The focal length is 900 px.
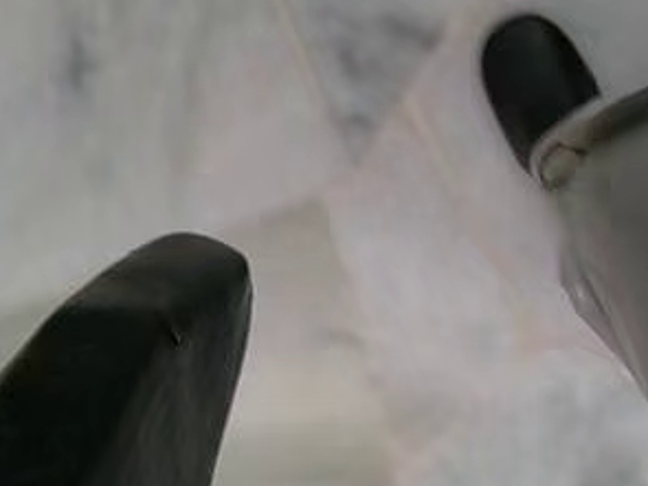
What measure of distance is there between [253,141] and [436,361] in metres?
0.205

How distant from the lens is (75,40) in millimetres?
667

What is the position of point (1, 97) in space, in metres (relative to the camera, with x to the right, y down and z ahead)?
(-0.230, -0.106, 0.689)

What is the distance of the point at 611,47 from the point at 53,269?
1.433ft

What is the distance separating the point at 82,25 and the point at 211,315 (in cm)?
61.8

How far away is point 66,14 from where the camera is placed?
26.20 inches

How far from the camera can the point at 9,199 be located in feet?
2.300

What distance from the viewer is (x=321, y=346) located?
0.663 meters

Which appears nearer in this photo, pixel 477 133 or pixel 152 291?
pixel 152 291

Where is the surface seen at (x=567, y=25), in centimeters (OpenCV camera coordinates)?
(16.6, -14.8, 58.4)

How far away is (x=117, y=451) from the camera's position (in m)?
0.067

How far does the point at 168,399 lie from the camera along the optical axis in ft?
0.250

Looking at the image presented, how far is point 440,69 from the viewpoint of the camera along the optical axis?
0.609m

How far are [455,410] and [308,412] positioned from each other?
0.109m

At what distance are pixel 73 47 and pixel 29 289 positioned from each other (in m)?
0.183

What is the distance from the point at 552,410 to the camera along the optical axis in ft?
2.079

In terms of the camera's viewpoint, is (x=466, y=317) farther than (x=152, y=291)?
Yes

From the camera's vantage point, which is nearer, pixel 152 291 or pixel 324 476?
pixel 152 291

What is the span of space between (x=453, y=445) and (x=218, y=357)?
0.589 meters

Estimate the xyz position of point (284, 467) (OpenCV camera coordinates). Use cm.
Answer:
(-2.7, 16.7, 68.4)

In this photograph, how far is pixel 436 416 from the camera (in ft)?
2.143
